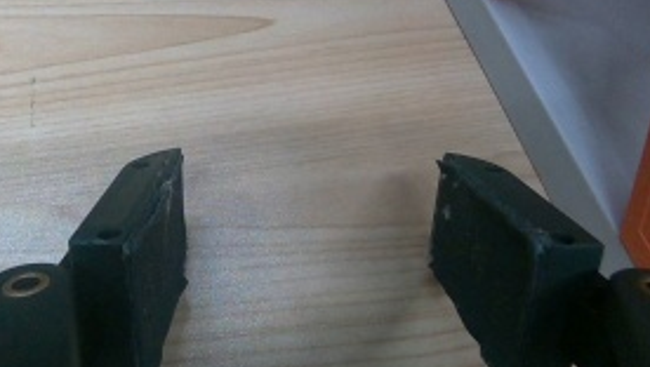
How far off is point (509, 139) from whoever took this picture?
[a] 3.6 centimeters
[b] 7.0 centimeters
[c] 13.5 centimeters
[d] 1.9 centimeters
c
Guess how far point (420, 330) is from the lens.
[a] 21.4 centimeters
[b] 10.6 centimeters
b
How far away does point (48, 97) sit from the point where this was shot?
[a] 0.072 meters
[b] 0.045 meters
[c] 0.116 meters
c
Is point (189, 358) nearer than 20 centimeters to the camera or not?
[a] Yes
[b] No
a
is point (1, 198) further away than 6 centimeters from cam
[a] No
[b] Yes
b
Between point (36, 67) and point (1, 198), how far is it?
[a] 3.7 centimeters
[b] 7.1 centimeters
a
